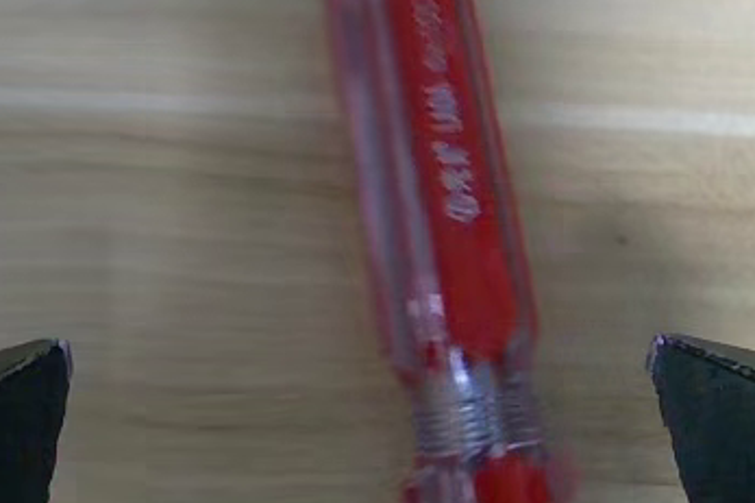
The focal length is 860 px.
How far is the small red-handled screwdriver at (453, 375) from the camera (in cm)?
11.8
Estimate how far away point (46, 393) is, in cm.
9.4
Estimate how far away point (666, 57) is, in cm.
14.0
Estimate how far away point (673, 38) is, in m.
0.141
